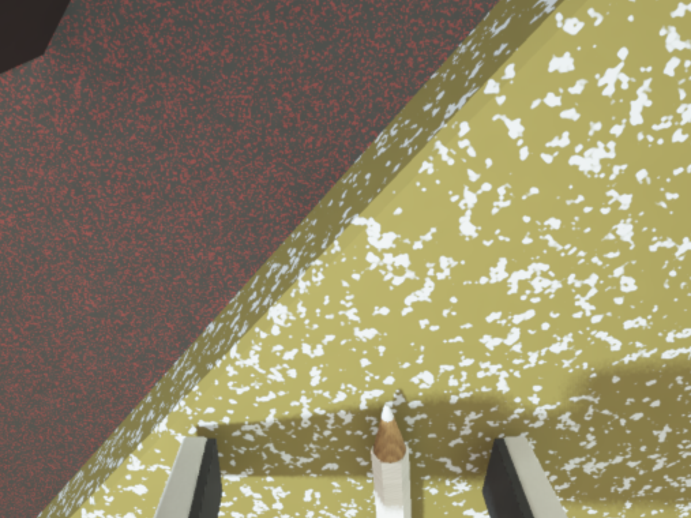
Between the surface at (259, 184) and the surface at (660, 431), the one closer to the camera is the surface at (660, 431).
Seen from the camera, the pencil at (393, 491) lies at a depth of 0.131 m.
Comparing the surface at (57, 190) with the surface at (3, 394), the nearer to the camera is the surface at (57, 190).
